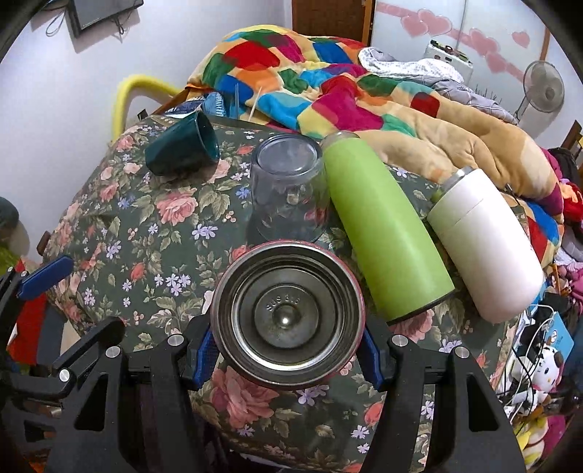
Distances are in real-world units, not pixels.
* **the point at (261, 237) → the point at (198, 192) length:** 4 inches.
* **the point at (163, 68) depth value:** 36 inches.
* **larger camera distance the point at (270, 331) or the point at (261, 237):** The point at (261, 237).
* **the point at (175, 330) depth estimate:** 7 inches.
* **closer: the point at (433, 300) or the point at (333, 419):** The point at (433, 300).
